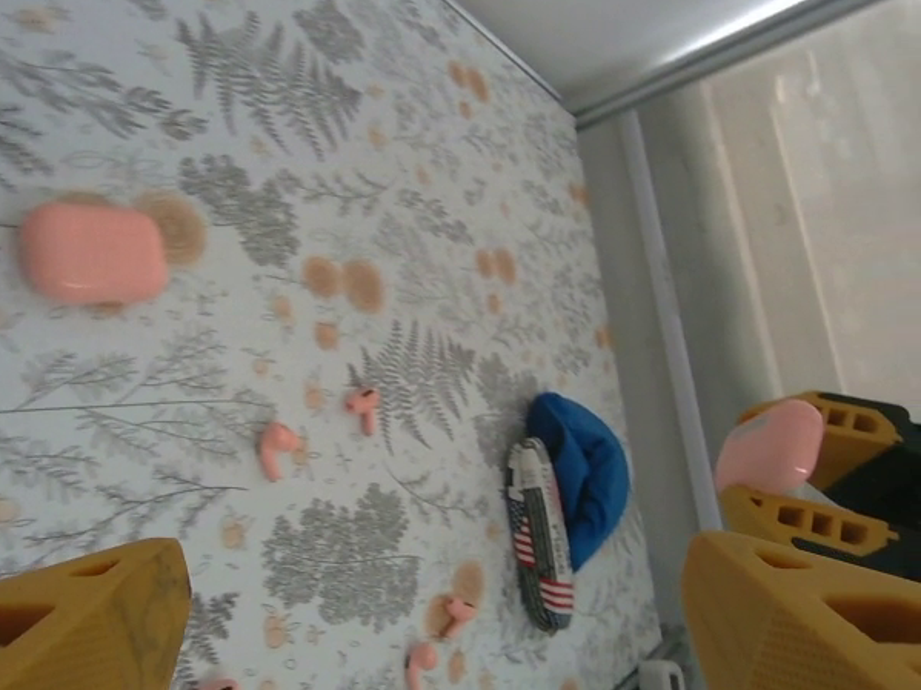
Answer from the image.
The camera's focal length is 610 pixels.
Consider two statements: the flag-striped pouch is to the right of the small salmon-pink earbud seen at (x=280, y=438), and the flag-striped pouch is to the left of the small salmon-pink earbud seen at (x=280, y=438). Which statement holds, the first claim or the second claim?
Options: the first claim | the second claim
the first claim
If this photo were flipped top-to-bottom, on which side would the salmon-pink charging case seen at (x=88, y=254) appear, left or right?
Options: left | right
left
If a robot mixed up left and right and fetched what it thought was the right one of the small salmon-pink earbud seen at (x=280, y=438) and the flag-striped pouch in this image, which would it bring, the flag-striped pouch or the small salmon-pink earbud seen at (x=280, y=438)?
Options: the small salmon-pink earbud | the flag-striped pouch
the small salmon-pink earbud
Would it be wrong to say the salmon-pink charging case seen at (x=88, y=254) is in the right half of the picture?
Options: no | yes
yes
